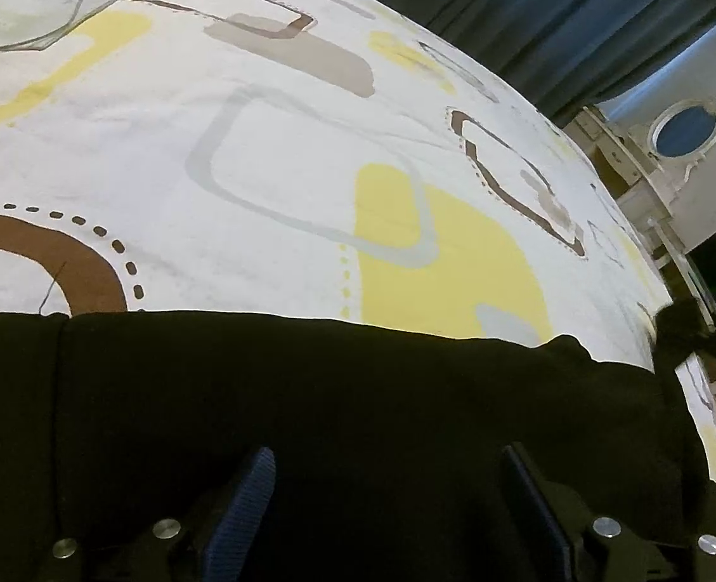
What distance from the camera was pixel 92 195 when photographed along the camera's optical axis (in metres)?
0.14

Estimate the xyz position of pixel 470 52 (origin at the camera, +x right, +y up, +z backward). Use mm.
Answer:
(818, 1900, -2537)

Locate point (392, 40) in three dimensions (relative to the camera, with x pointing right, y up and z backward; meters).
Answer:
(0.056, 0.507, -0.663)

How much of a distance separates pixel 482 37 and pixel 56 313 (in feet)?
10.60

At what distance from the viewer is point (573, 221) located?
56.3 centimetres

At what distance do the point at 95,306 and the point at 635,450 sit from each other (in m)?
0.30

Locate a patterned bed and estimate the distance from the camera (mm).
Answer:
[271, 135], 232 mm

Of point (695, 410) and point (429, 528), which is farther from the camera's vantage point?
point (695, 410)

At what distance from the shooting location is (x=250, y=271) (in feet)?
0.53

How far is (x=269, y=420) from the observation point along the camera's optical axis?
117mm

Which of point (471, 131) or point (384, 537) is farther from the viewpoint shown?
point (471, 131)

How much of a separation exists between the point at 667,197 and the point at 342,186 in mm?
2928

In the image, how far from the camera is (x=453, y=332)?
0.687 feet

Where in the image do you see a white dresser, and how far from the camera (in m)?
[632,148], 2.357 m

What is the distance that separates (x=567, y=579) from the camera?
0.05 meters

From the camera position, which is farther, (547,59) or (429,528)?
(547,59)

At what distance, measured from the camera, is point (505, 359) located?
0.619 ft

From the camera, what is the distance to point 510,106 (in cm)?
95.5

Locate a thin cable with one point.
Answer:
(67, 26)

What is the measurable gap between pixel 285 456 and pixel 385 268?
12.2cm
